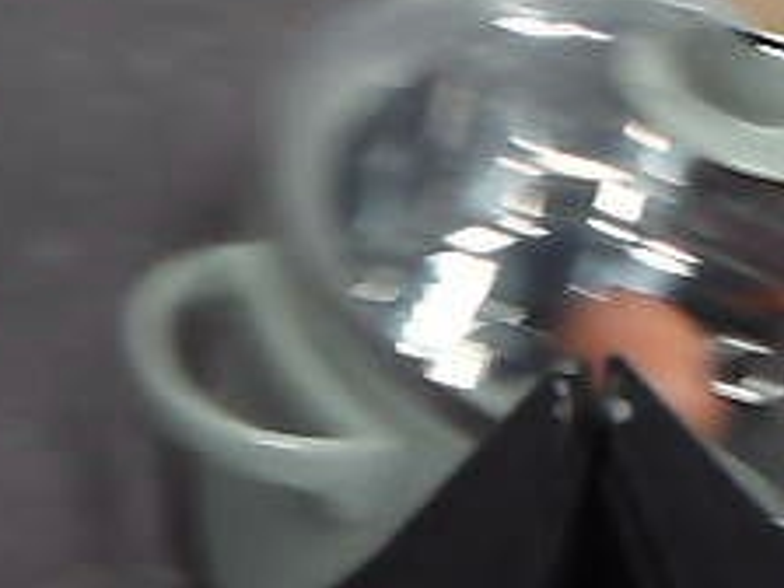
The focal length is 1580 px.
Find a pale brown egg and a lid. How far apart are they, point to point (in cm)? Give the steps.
Pale brown egg: at (628, 313), depth ≈ 44.5 cm
Lid: at (544, 155), depth ≈ 46.4 cm
Offset across the image ≈ 5.0 cm
Depth offset = 46.4 − 44.5 = 1.9 cm
Straight-line distance = √(offset across the image² + depth offset²) = √(5.0² + 1.9²) = 5.3 cm
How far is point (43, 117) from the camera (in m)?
0.60
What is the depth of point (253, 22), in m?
0.68
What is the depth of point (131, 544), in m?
0.45
